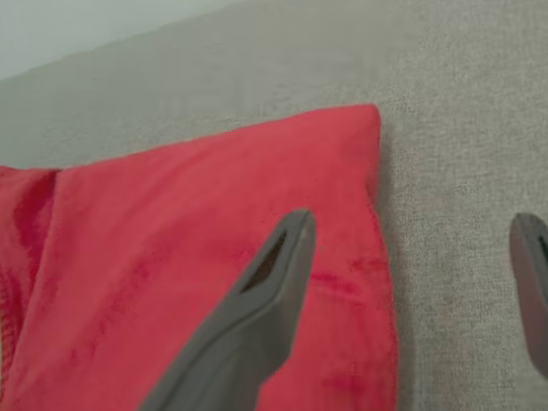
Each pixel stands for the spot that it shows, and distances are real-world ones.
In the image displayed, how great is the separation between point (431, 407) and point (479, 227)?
0.071m

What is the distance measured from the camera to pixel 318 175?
205 mm

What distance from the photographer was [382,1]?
0.325 metres

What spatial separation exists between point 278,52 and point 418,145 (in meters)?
0.159

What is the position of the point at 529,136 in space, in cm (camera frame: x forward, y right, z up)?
(20.2, 11.1, 3.0)

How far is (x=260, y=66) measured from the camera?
0.360m

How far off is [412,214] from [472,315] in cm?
5.5

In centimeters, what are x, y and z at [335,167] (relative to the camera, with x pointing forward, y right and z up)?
(20.6, 2.5, 1.5)

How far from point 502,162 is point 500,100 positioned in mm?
38

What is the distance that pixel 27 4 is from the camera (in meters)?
0.775

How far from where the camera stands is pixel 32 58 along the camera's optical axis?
0.880 m

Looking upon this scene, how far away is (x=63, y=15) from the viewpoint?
2.543 feet

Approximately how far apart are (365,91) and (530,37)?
0.096 m

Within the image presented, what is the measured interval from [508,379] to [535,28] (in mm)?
178

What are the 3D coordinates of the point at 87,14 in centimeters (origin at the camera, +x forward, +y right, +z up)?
(76.0, -25.2, 26.7)

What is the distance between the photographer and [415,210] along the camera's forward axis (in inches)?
8.64

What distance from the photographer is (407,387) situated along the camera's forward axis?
18.3 cm

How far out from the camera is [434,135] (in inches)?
9.24
